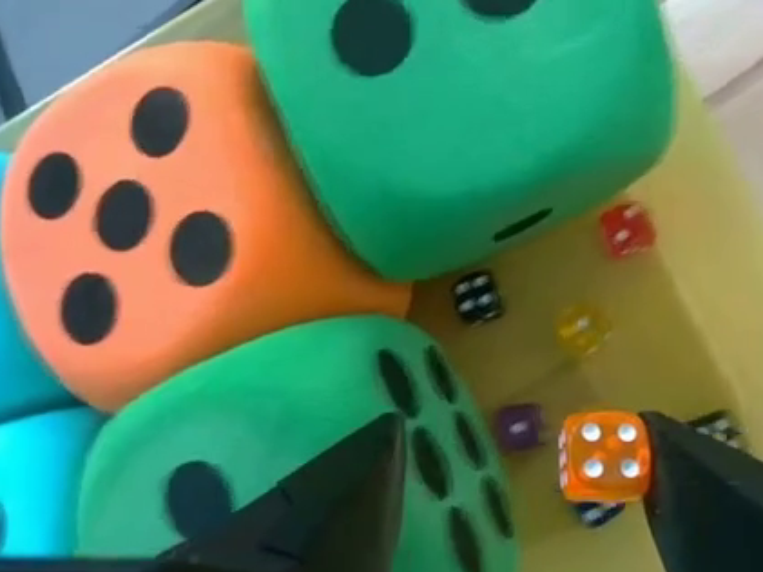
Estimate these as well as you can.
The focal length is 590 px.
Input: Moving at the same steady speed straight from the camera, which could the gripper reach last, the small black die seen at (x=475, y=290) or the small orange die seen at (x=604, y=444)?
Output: The small black die
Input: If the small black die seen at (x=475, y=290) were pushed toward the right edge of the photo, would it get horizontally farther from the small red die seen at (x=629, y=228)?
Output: No
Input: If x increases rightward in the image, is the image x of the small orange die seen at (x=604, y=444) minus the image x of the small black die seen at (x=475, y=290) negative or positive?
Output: Positive
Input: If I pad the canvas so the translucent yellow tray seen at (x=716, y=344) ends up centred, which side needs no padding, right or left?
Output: Left
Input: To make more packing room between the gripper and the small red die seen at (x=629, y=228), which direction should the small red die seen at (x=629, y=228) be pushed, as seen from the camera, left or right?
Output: Right
